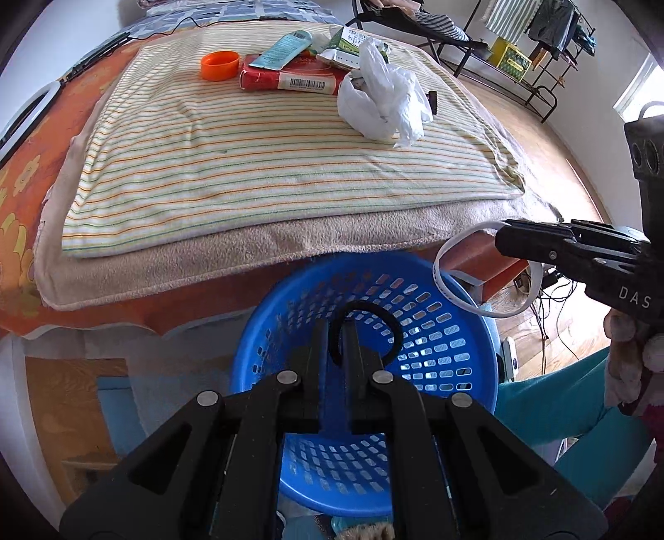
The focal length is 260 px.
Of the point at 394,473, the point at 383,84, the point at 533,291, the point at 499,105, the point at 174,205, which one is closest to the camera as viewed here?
the point at 394,473

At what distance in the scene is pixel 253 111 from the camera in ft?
0.64

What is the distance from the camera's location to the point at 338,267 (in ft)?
0.75

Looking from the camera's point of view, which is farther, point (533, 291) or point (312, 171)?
point (312, 171)

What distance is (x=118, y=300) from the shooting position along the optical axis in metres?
0.12

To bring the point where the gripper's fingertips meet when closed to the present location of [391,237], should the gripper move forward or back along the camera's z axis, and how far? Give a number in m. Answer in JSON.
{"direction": "forward", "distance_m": 0.051}

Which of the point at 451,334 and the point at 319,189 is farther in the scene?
the point at 451,334

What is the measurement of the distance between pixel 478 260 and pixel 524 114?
2356 millimetres

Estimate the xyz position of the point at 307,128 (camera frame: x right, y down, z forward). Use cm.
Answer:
(-2.2, -11.6, 20.0)

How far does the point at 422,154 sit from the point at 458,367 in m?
0.23

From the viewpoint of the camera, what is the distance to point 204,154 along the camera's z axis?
167 millimetres

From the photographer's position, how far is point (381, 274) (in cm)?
25.9

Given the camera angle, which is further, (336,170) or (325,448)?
(325,448)

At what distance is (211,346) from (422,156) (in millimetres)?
411

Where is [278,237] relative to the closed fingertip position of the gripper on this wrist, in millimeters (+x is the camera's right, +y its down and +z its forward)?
(-34, -50, 23)

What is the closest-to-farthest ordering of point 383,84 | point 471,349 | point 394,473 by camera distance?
1. point 394,473
2. point 383,84
3. point 471,349

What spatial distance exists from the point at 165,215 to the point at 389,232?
6.08 inches

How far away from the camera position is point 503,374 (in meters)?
0.47

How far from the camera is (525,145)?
3.801ft

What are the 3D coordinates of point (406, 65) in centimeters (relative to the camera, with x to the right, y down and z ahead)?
(12.7, -34.5, 33.7)

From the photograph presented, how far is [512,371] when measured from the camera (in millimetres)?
466

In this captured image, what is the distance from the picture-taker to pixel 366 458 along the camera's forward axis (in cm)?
25.0

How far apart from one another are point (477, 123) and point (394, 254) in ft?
0.92

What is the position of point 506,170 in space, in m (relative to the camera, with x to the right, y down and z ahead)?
(0.238, -0.128, 0.278)

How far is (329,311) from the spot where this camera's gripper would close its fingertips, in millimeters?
240

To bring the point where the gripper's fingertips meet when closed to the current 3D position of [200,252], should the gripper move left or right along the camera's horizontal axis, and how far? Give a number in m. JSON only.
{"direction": "left", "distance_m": 0.081}

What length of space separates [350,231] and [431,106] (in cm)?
22.5
